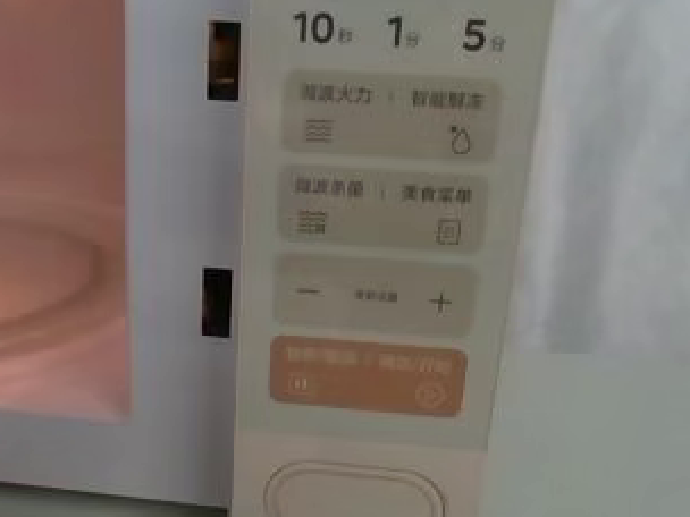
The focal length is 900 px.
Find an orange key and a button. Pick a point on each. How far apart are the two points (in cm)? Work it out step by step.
Orange key: at (368, 377), depth ≈ 27.2 cm
Button: at (355, 504), depth ≈ 28.9 cm
Gap in the image plane ≈ 4.3 cm
Depth gap = 28.9 − 27.2 = 1.7 cm
Straight-line distance = √(gap in the image plane² + depth gap²) = √(4.3² + 1.7²) = 4.6 cm
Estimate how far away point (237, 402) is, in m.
0.28
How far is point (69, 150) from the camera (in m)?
0.58
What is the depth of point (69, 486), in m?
0.33
